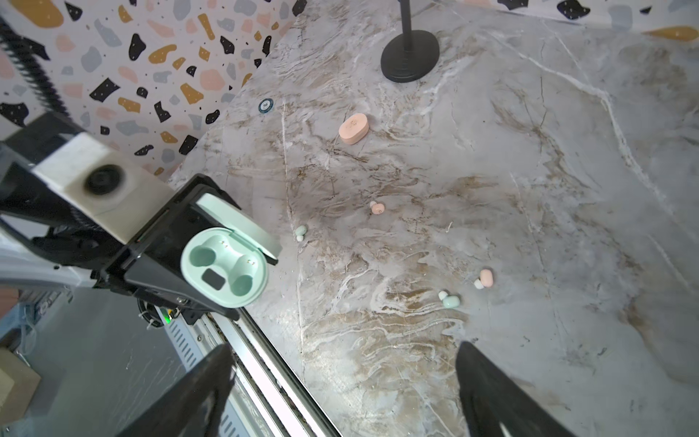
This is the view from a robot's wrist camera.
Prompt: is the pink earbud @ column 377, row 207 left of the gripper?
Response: no

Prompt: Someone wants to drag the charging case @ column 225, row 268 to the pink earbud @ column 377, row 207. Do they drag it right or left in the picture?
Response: right

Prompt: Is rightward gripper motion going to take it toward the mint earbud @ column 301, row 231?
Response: no

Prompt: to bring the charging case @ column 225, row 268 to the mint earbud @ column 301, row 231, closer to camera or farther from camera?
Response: farther

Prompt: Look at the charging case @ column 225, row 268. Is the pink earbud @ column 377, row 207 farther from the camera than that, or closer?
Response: farther

